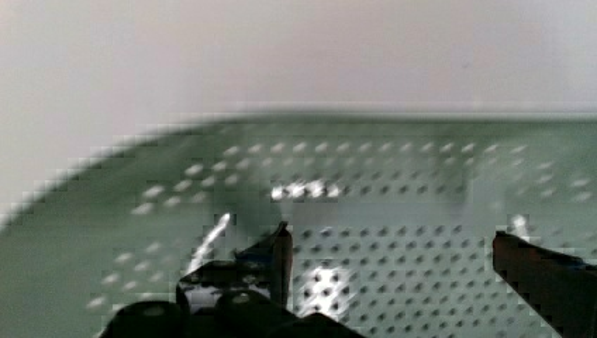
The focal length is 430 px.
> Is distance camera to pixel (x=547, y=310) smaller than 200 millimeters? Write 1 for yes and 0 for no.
1
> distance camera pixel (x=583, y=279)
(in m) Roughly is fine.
0.12 meters
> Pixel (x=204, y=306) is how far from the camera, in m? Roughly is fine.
0.11 meters
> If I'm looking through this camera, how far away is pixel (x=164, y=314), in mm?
96 millimeters
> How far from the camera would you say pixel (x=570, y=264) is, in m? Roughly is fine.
0.13 meters
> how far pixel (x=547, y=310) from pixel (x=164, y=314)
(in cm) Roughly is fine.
12 centimeters
